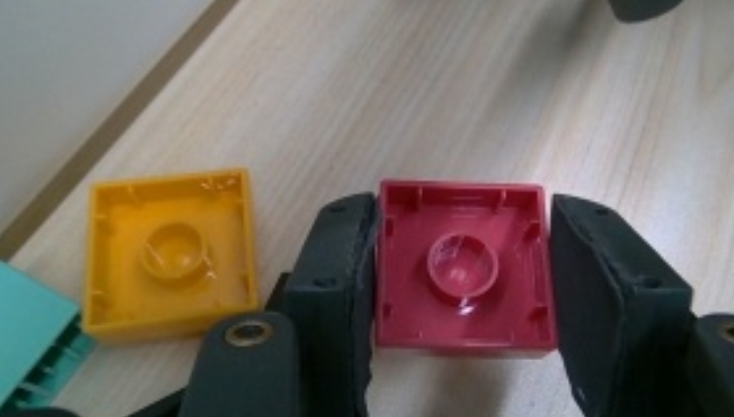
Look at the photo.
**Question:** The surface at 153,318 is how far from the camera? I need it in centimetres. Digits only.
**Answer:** 11.0

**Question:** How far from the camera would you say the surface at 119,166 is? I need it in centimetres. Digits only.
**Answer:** 14.0

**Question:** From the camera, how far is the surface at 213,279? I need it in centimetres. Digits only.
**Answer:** 11.9

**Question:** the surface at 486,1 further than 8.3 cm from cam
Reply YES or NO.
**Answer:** YES

